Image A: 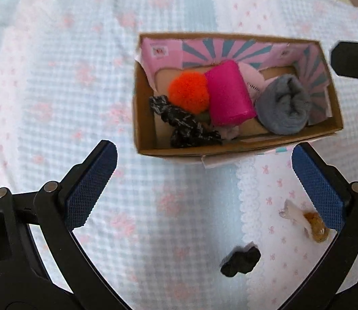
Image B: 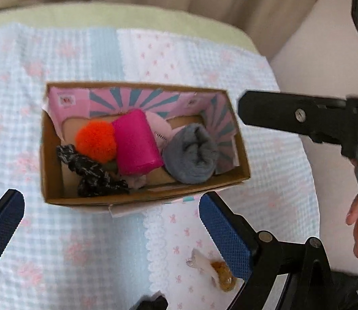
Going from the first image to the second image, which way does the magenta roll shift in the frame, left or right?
left
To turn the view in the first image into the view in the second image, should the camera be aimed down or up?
up
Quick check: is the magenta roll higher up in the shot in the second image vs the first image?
no
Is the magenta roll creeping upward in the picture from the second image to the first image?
yes
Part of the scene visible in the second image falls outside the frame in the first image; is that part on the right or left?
right
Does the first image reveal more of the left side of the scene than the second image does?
yes
